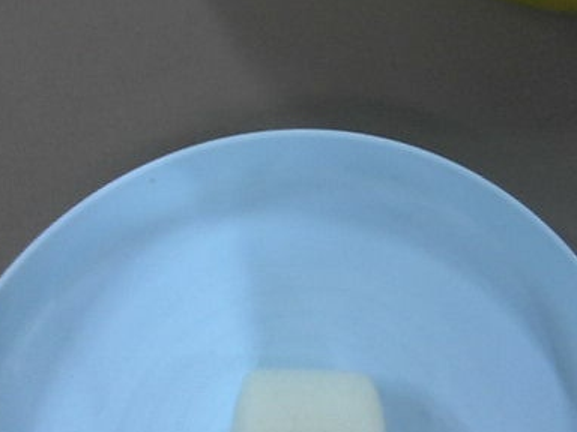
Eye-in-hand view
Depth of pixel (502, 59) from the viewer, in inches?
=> It's 8.4 in away.
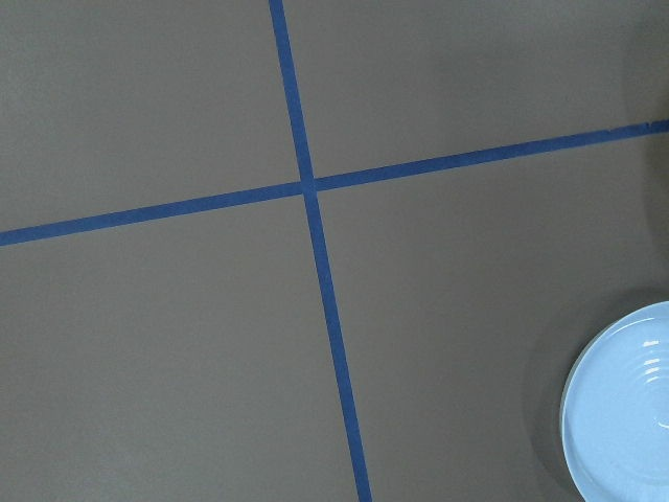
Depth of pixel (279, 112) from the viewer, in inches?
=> It's 14.2 in away.
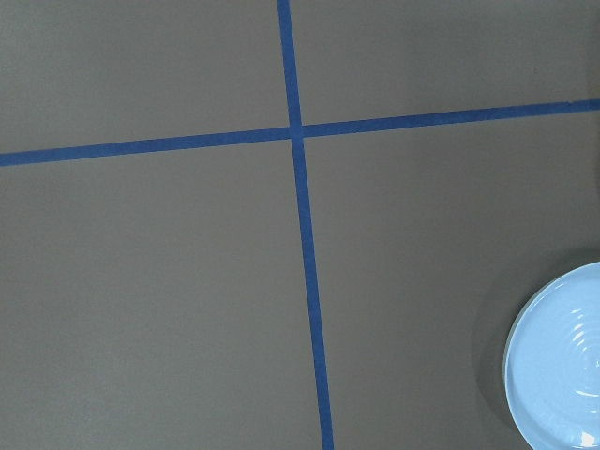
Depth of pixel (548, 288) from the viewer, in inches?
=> It's 14.3 in away.
